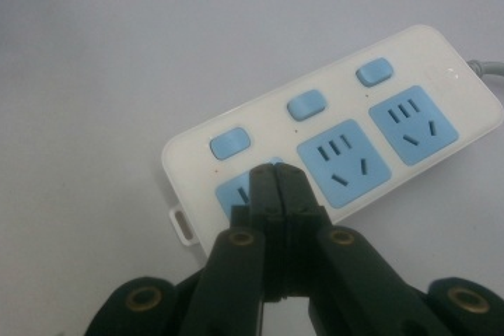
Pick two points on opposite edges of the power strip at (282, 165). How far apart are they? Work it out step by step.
True size ~ 17.8 cm
Opposite edges: (173, 217), (476, 76)
Size in the image = sqrt((476 - 173)**2 + (217 - 76)**2) = 334 px
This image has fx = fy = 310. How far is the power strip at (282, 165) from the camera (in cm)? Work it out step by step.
Distance from the camera = focal length * true size / size in the image = 310 * 17.8 / 334 = 16.5 cm
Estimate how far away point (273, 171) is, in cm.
11.0
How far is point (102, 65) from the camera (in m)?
0.184
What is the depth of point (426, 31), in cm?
17.0
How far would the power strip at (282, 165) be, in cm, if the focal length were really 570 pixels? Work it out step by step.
Distance from the camera = focal length * true size / size in the image = 570 * 17.8 / 334 = 30.4 cm
